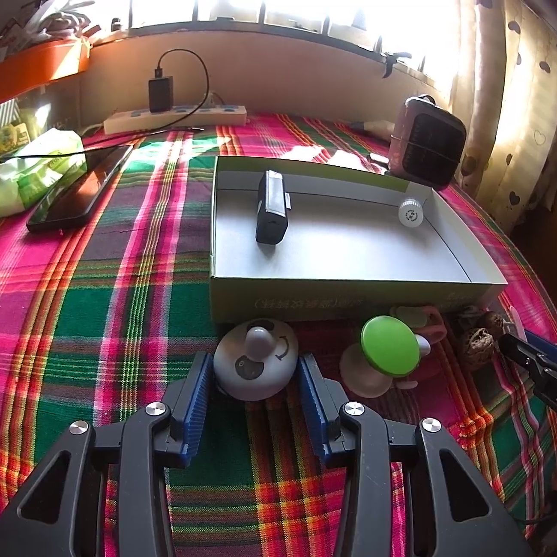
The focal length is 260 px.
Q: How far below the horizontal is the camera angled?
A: 47 degrees.
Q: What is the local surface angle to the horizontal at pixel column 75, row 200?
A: 2 degrees.
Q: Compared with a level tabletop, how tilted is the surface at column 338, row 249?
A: 0 degrees.
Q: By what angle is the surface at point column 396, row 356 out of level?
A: 1 degree.
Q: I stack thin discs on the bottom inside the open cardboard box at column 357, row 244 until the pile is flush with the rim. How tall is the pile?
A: 0.035 m.
